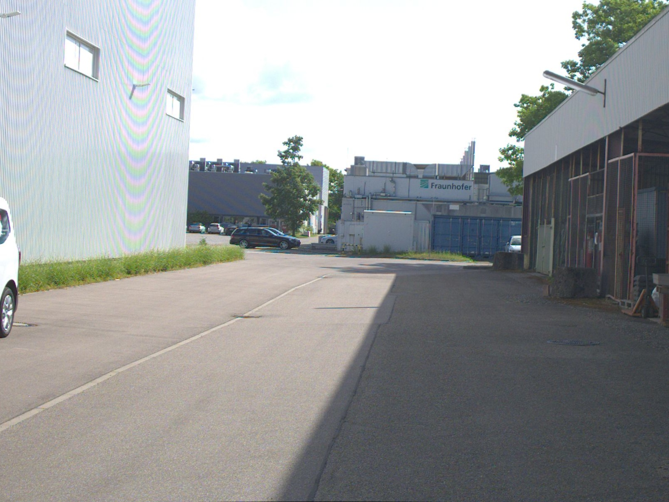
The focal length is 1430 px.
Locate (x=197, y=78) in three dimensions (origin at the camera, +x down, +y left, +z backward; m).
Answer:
(-7.15, 5.67, -59.52)

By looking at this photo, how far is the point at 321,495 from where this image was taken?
8.35 meters

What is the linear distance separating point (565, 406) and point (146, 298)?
16.6 m

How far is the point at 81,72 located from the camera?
131ft

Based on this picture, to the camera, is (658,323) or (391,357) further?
(658,323)

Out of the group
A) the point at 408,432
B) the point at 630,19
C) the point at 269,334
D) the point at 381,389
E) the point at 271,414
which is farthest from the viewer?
the point at 630,19

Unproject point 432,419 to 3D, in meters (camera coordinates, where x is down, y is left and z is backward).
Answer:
(1.36, -0.80, -11.66)

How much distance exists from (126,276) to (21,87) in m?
5.17

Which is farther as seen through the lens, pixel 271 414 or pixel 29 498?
pixel 271 414

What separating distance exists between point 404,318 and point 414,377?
10080 millimetres

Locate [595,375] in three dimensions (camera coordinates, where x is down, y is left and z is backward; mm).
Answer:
(1338, -2831, -15583)

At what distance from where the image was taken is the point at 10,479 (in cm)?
881

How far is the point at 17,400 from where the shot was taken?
12.5 m

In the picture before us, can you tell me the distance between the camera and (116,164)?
44.9 m

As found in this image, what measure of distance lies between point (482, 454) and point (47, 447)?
3.04 m

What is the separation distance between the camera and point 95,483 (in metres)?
8.67

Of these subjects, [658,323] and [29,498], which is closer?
[29,498]

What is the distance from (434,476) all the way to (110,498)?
6.85ft

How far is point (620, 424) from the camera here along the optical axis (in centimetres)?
1155

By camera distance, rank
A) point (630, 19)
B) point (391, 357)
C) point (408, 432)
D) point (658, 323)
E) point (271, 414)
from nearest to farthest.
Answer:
point (408, 432), point (271, 414), point (391, 357), point (658, 323), point (630, 19)

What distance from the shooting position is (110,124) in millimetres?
43795

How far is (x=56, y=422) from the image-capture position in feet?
37.1

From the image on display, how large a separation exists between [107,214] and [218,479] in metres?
35.8
